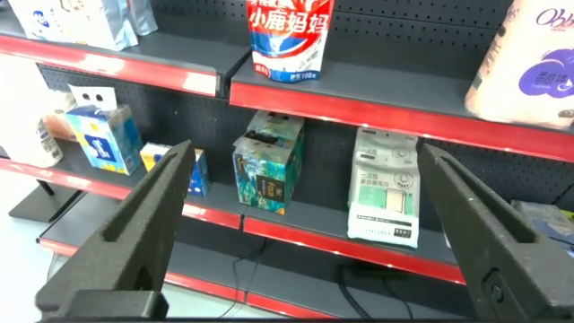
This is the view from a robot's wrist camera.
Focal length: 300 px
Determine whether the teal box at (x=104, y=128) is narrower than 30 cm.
yes
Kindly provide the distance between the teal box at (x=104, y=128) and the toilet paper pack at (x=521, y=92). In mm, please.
About 867 mm.
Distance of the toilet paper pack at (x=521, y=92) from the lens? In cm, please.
Roughly 42.6 cm.
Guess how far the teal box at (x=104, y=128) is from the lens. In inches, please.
The camera is 29.3 in from the teal box at (x=104, y=128).
